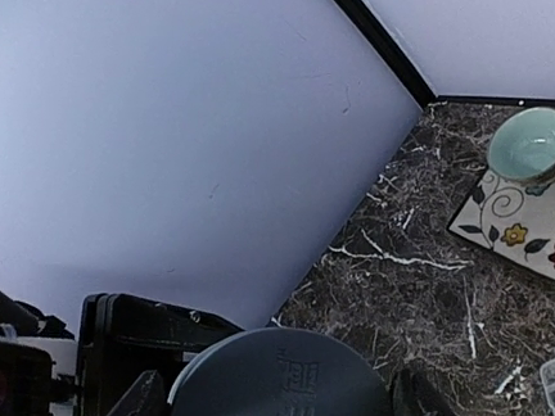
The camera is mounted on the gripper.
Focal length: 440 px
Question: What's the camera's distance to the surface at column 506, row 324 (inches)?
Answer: 17.6 in

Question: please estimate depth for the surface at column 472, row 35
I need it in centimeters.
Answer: 61.6 cm

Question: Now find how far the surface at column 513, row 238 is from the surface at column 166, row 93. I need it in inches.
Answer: 21.3 in

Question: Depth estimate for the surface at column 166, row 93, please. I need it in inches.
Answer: 25.8 in

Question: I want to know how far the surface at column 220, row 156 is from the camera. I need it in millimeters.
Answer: 715 mm

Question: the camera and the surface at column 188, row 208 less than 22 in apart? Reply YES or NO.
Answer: NO

